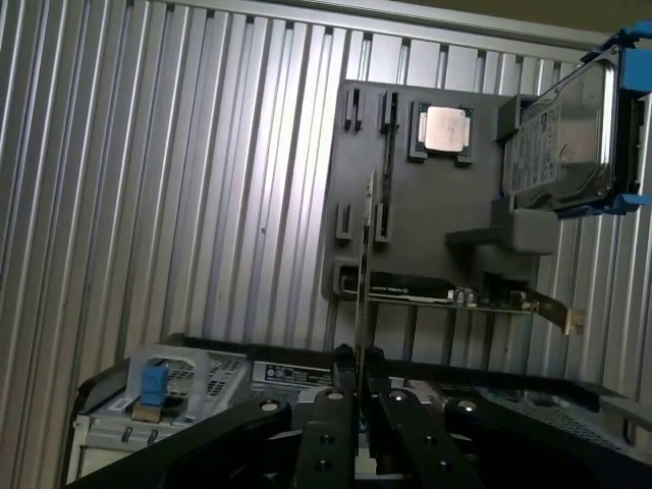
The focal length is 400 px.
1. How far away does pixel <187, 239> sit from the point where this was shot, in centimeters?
Around 38.7 cm.
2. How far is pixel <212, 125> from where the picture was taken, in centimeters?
Roughly 39.8 cm from the viewpoint.
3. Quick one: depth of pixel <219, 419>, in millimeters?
94 mm or so.
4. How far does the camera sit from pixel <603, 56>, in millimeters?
I'd estimate 264 mm.
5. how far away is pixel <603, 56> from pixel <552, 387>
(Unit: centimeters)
Looks like 28.8 cm.
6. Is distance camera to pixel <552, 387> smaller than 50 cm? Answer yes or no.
Yes.
